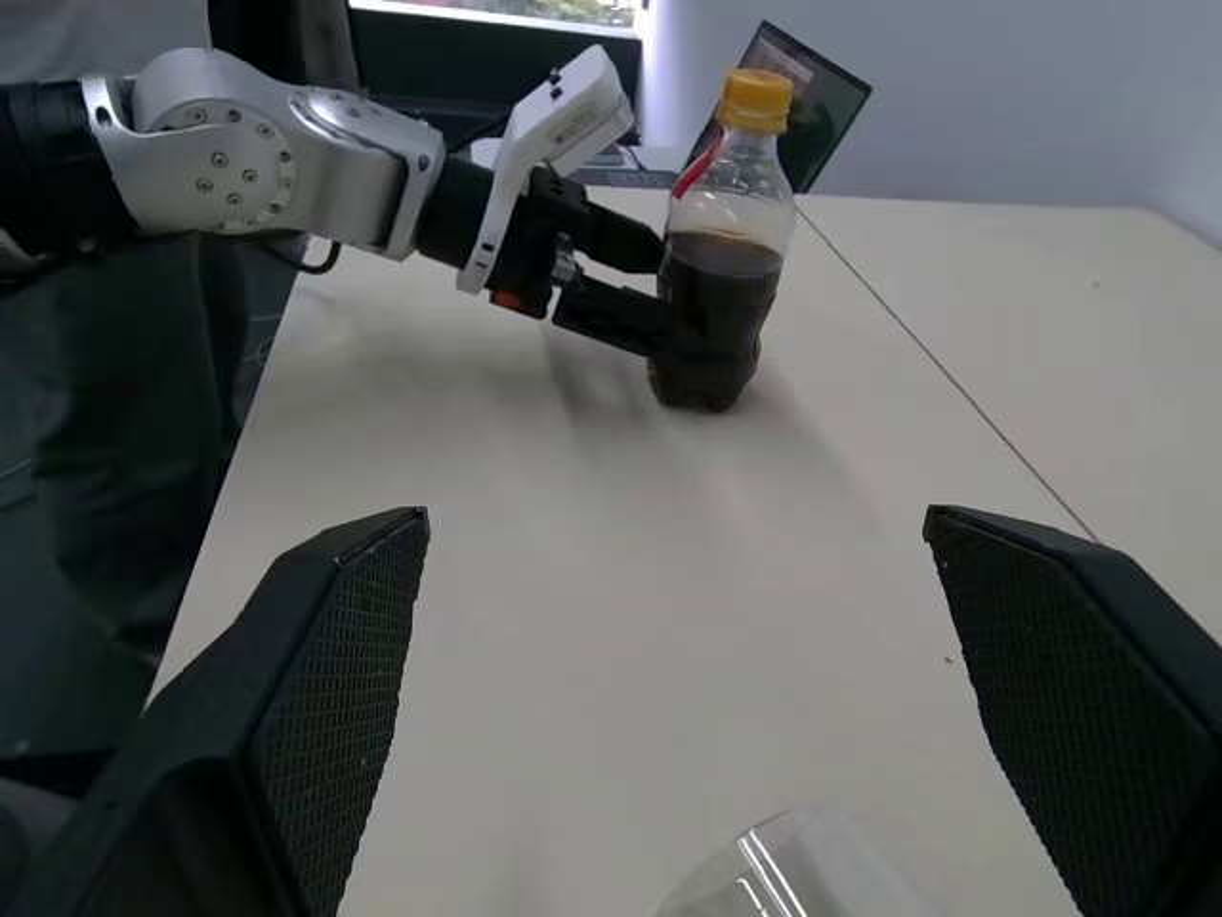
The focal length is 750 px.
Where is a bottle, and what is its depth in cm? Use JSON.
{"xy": [732, 218], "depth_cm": 32.8}
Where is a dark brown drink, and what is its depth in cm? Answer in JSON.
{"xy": [718, 277], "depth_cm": 34.2}
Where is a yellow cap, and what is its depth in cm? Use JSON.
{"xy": [757, 96], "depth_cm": 31.4}
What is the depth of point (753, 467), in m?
0.354
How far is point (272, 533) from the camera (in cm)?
29.3
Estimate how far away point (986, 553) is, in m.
0.088
